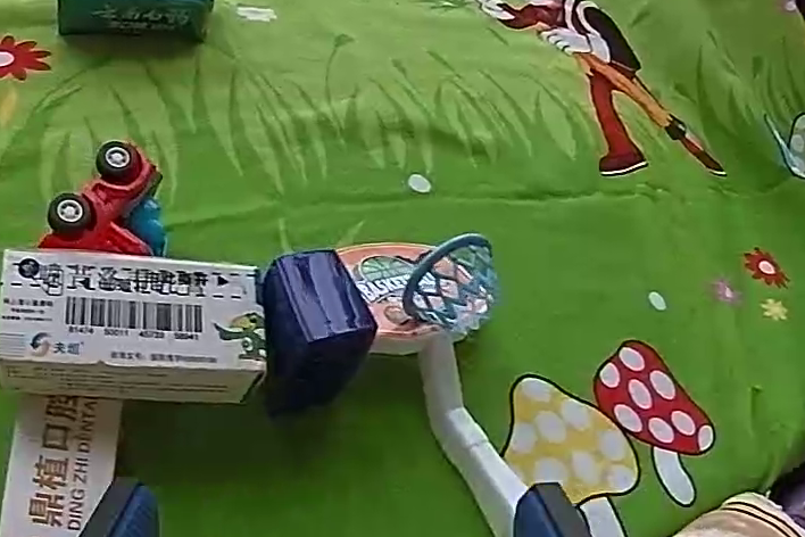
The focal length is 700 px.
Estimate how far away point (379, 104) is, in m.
0.311
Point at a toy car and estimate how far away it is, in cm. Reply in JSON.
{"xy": [107, 199], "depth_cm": 20.8}
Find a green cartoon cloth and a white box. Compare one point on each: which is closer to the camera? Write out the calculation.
Green cartoon cloth: at (346, 114), depth ≈ 30.2 cm
White box: at (130, 324), depth ≈ 17.9 cm
Depths: 17.9 < 30.2
Closer to the camera: white box
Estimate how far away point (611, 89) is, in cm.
38.9
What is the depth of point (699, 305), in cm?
30.8
